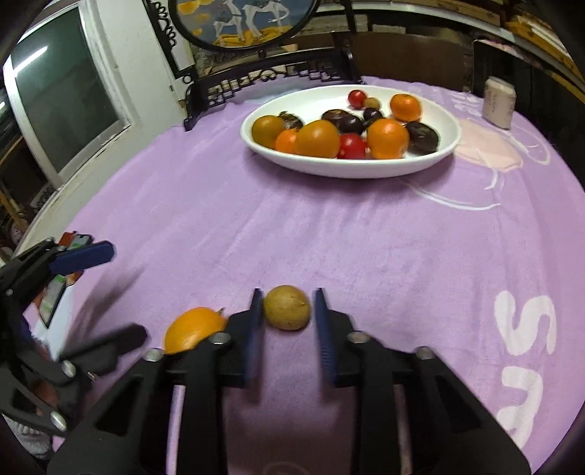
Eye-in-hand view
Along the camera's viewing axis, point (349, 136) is 17.6 centimetres out.
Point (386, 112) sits 26.2 centimetres from the camera.
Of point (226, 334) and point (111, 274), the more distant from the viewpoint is point (111, 274).
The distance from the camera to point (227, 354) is 7.4 centimetres.
